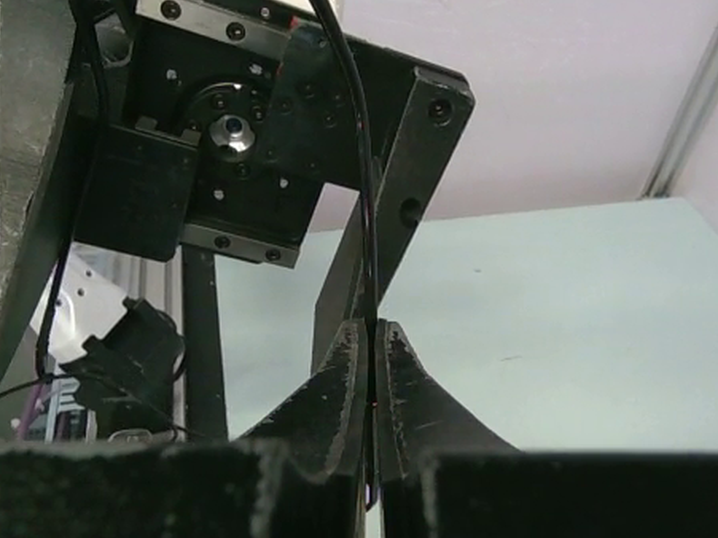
(1) please estimate depth for the spot at 710,2
Solution: Approx. 30.6 inches
(2) how far the spot at 675,179 from the spot at 288,2
Solution: Approx. 35.2 inches
(3) Say the depth of the spot at 129,24.
Solution: Approx. 8.0 inches
(4) please estimate depth for the spot at 288,2
Solution: Approx. 7.9 inches
(5) Depth estimate for the spot at 621,306, please.
Solution: Approx. 30.0 inches
(6) What is the distance between the camera and the spot at 304,105?
Solution: Approx. 8.2 inches
(7) What depth would a depth sensor at the camera report for the spot at 675,179?
Solution: Approx. 36.8 inches
